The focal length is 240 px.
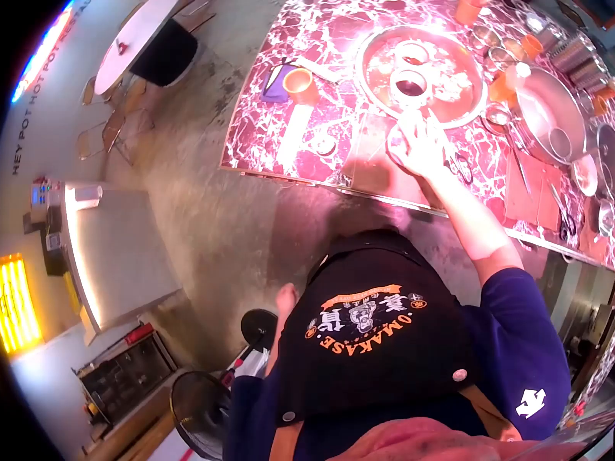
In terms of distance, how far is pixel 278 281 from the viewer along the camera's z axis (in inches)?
62.56

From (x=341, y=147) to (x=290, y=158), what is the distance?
15.7 cm

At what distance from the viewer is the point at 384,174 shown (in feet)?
2.028

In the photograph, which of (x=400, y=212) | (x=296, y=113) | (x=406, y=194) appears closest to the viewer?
(x=406, y=194)

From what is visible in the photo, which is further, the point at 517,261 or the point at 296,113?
the point at 296,113

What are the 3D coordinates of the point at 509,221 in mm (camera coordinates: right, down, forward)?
(610, -31, 525)

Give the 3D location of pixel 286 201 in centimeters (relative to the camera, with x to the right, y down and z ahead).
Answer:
(-13.7, -19.1, 153.3)

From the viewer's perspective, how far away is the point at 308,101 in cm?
63.9

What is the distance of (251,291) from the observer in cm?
165.4

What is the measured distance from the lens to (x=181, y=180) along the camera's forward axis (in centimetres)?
179.9

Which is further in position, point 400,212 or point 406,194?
point 400,212

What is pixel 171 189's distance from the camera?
72.55 inches

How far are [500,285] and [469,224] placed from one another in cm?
15.8

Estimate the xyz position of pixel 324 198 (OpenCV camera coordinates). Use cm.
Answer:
(10.5, -20.1, 145.9)

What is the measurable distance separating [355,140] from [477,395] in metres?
0.649

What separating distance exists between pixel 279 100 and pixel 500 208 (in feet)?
2.552

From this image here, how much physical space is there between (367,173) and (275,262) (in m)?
1.101

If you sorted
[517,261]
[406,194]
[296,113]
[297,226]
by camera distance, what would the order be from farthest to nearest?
[297,226], [296,113], [406,194], [517,261]

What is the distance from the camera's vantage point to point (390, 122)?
57.7 cm

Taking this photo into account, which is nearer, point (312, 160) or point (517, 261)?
point (517, 261)

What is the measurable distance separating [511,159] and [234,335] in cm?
204.8

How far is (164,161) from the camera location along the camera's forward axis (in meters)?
1.878

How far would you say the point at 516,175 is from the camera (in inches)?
19.98
